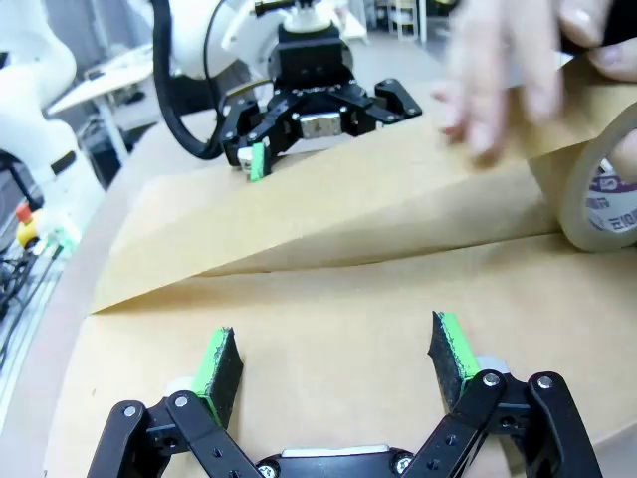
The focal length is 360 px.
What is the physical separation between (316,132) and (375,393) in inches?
7.70

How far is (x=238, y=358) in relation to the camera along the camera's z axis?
14.3cm

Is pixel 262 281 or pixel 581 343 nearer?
pixel 581 343

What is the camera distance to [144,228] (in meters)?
0.23

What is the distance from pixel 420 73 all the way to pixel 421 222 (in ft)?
10.32

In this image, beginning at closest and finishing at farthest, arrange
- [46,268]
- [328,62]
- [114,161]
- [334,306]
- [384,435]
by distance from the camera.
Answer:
[384,435] → [334,306] → [328,62] → [46,268] → [114,161]

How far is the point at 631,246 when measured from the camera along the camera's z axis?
0.537ft

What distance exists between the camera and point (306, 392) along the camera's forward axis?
0.14m

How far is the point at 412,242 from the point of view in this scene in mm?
190

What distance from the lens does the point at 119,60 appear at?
1688 mm

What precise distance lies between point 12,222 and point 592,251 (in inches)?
123.24

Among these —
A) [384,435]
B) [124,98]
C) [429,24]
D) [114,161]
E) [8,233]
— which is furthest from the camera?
[429,24]

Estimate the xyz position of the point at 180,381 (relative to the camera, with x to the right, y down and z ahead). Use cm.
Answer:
(-4.7, 4.6, 11.2)

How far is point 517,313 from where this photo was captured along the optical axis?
0.15 meters

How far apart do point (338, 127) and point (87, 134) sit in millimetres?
3674

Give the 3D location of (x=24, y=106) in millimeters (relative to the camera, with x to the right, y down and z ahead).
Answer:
(-454, -217, 392)

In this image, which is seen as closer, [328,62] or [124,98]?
[328,62]

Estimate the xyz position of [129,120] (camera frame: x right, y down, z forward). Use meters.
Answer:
(-1.440, -0.960, 2.381)

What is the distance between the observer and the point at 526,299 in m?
0.15

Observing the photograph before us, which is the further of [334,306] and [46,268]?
[46,268]

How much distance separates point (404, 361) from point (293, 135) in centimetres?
18.9

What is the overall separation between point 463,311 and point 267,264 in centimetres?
10.2

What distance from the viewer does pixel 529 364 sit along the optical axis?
126 mm
